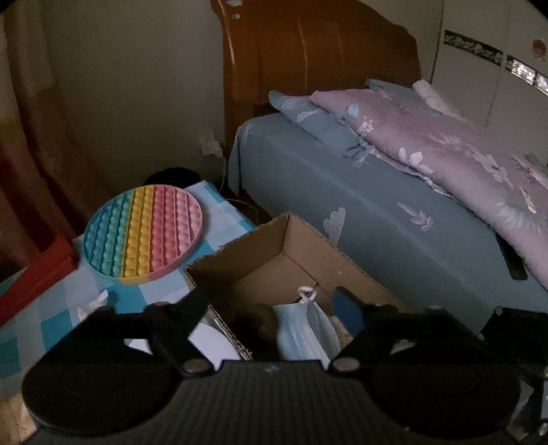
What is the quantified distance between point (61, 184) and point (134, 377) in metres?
0.72

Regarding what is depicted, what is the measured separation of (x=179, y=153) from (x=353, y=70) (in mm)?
1031

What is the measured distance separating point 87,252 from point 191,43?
93.3cm

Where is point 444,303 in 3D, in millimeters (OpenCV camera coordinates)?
(417, 177, 492)

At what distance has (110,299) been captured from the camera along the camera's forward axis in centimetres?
27.0

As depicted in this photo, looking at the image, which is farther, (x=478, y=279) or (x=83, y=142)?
(x=83, y=142)

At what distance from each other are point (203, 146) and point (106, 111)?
499mm

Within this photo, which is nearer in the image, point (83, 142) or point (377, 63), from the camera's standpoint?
point (83, 142)

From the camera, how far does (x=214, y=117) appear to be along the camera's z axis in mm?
1090

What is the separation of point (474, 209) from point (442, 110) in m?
0.96

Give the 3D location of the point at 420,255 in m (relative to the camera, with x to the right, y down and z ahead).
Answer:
(0.351, 0.060, 0.524)

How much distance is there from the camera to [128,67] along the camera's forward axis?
71.0cm

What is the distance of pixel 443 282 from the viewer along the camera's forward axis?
1.598ft

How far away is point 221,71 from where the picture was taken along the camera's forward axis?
3.124ft

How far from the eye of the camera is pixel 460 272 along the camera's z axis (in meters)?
0.46

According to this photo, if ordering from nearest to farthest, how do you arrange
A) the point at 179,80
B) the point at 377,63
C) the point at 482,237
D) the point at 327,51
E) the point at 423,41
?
the point at 482,237
the point at 179,80
the point at 327,51
the point at 377,63
the point at 423,41

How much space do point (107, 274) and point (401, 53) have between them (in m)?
2.09

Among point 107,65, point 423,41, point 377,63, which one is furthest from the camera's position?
point 423,41

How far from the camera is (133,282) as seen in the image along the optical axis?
0.29 m

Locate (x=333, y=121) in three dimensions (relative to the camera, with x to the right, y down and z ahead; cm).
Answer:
(22.1, -38.6, 83.5)

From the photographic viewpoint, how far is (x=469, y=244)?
1.705ft

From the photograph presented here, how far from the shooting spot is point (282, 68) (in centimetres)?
93.3

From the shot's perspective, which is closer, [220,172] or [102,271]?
[102,271]
